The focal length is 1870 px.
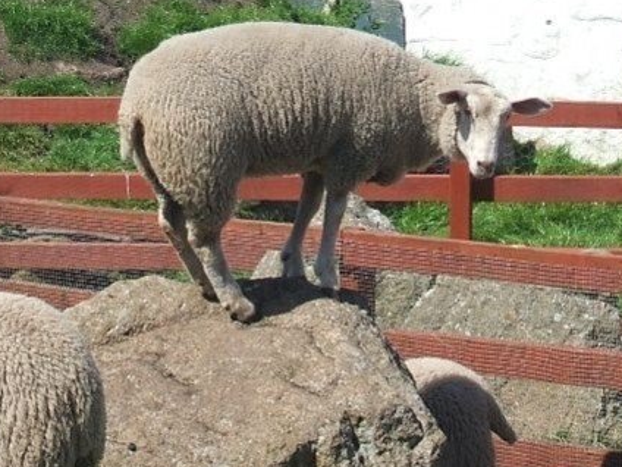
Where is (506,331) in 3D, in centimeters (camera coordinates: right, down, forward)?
(95, 47, 906)

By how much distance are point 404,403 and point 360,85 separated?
1.31m

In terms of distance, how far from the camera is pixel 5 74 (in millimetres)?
14598

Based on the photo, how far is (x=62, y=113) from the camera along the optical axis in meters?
10.6

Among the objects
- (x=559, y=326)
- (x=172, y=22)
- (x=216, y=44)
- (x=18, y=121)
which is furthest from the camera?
(x=172, y=22)

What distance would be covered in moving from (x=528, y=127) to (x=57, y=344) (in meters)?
9.49

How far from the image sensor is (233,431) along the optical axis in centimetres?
701

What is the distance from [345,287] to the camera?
816 centimetres

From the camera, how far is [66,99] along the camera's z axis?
413 inches

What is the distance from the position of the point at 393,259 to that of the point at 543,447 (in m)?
1.02

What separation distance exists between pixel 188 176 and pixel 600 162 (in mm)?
8661

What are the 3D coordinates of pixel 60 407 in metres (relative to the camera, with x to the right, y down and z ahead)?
(-0.79, 0.55, 5.87)

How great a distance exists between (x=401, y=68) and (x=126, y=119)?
1.18 metres

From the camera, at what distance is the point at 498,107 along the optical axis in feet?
24.8

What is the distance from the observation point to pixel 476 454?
24.0 ft

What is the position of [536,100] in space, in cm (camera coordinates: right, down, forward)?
(95, -56, 792)

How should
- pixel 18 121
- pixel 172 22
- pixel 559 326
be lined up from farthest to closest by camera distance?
pixel 172 22, pixel 18 121, pixel 559 326

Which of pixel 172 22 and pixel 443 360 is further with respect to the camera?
pixel 172 22

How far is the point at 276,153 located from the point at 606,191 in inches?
130

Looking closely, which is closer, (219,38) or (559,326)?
(219,38)

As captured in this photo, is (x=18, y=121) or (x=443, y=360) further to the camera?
(x=18, y=121)

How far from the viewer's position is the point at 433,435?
6.93 m

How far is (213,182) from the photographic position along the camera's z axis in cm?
711
